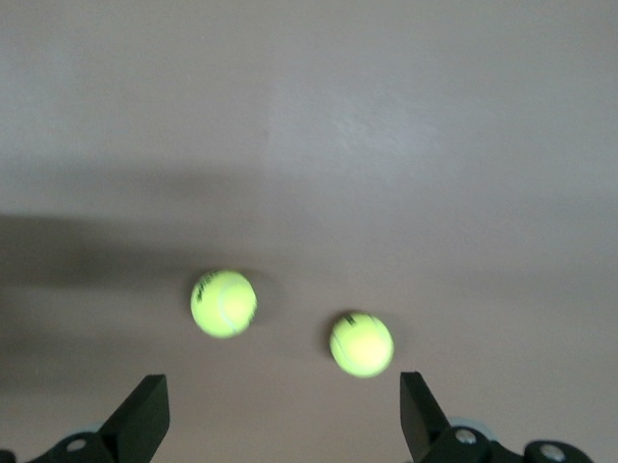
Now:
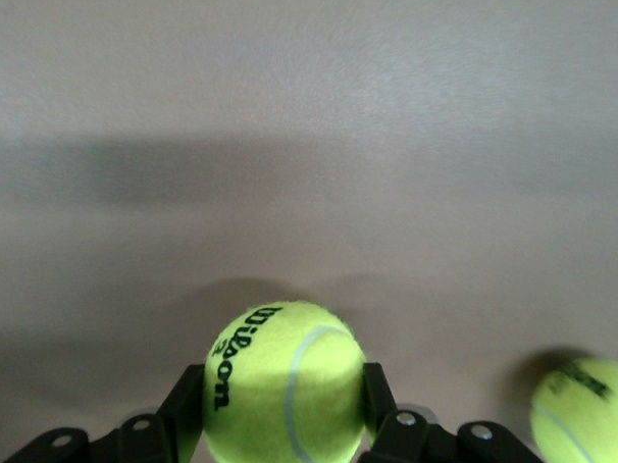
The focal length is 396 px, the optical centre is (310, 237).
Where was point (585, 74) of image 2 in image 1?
[356, 192]
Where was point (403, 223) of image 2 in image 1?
[279, 248]
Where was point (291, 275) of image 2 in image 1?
[228, 267]
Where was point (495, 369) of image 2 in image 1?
[322, 320]
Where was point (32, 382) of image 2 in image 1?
[104, 308]
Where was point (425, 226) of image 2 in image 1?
[289, 250]
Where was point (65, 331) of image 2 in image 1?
[124, 285]
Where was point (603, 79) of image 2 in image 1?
[364, 194]
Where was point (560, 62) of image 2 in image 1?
[345, 186]
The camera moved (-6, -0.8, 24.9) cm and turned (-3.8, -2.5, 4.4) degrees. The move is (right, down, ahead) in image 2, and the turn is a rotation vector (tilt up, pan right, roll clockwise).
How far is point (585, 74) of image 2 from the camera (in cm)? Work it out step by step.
Same point in image 1: (356, 192)
Lens distortion: small
Corrected for the turn = (356, 192) rotated by (3.8, 2.5, -4.4) degrees = (369, 161)
Disparity in x = 369 - 585 = -216 px
Pixels from centre = 369 - 310 = 59 px
Depth = (focal length * move right - pixels from centre * move ahead) / disparity = (396 * (-6) - 59 * 24.9) / (-216) = (-2376 - 1469.1) / (-216) = -3845.1 / (-216) = 17.8 cm
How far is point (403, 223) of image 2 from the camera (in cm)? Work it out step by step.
Same point in image 1: (279, 248)
Lens distortion: small
Corrected for the turn = (279, 248) rotated by (3.8, 2.5, -4.4) degrees = (296, 223)
Disparity in x = 296 - 403 = -107 px
Pixels from centre = 296 - 310 = -14 px
Depth = (focal length * move right - pixels from centre * move ahead) / disparity = (396 * (-6) - (-14) * 24.9) / (-107) = (-2376 - (-348.6)) / (-107) = -2027.4 / (-107) = 18.9 cm
